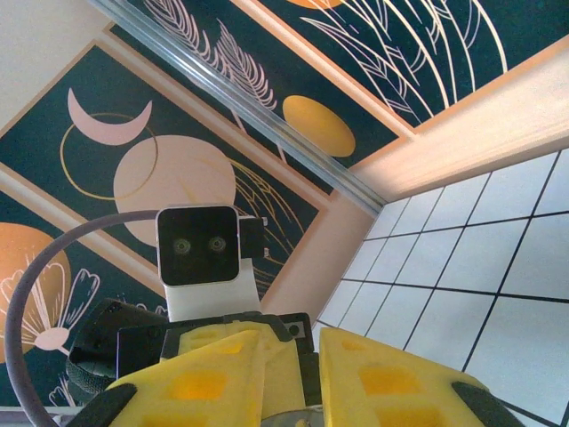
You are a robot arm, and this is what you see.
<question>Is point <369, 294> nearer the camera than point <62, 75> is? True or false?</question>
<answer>true</answer>
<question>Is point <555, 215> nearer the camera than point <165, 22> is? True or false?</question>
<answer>true</answer>
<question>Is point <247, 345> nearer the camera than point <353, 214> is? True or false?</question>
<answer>true</answer>
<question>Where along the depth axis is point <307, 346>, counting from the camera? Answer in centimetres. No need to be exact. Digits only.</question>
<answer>20</answer>
